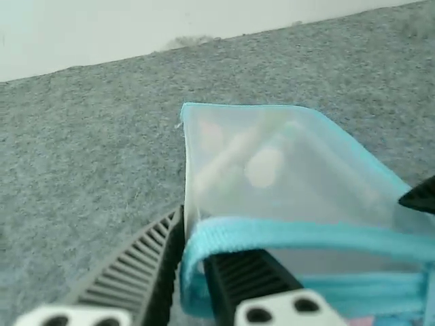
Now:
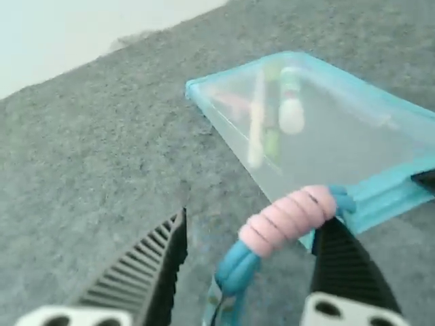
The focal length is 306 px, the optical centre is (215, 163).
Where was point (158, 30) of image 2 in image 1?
[218, 38]
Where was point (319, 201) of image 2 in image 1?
moved
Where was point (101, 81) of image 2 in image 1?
[152, 76]
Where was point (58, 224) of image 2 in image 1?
[79, 213]
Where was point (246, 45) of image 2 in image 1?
[309, 69]
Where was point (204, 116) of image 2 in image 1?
moved
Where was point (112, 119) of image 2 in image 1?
[156, 115]
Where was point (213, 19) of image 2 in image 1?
[277, 37]
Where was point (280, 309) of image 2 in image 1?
out of view
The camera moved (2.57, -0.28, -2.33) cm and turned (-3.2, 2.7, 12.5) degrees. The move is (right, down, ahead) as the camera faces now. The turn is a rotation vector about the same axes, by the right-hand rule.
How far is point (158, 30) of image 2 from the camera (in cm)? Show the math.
Match in image 1: (218, 38)
Lens distortion: small
With the camera's turn undone = (218, 38) rotated by (3.2, -2.7, -12.5) degrees = (174, 21)
Shift in x = 174 - 158 = 16 px
Pixels from centre = 174 - 215 = -41 px
Depth = (focal length × move right - pixels from centre × move ahead) / shift = (306 × 2.57 - (-41) × (-2.33)) / 16 = (786.42 - 95.53) / 16 = 690.89 / 16 = 43.2 cm
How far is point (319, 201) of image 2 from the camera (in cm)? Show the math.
Match in image 1: it moved, so can't triangulate
Estimated depth ≈ 10.2 cm
